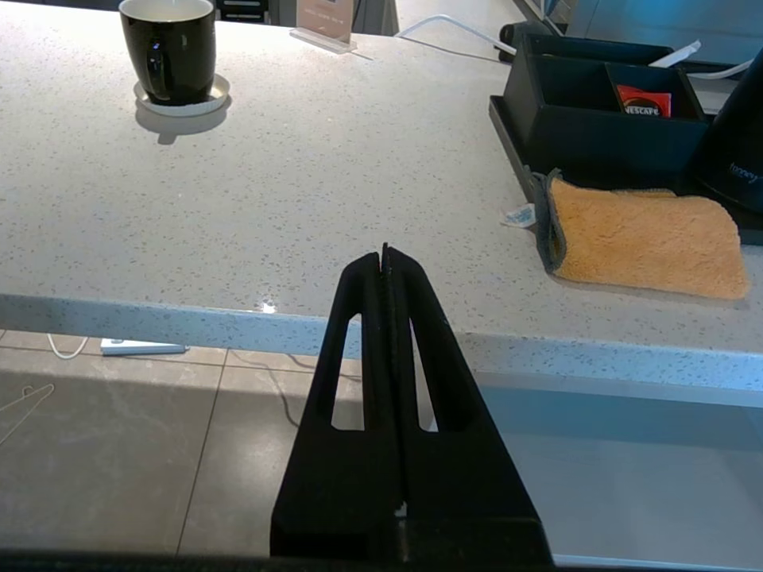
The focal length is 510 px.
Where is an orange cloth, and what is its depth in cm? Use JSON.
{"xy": [650, 239], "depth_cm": 38.2}
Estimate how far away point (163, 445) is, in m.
1.186
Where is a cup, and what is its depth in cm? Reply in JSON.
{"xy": [166, 25], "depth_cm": 46.4}
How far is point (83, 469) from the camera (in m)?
1.142
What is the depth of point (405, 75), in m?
0.623
